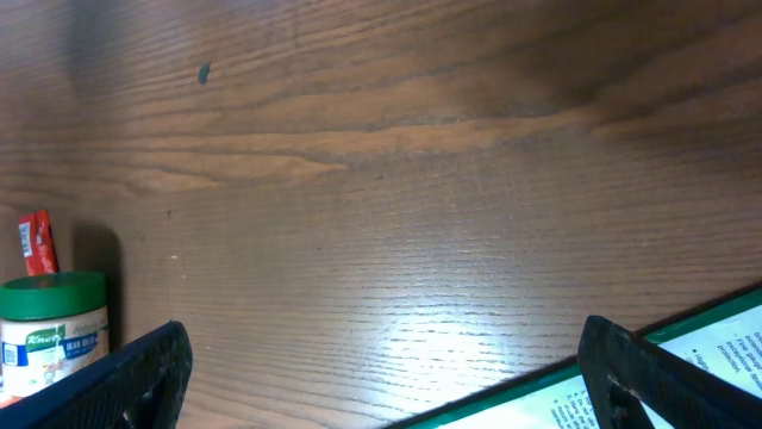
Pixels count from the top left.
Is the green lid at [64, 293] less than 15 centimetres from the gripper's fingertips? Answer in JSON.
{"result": false}
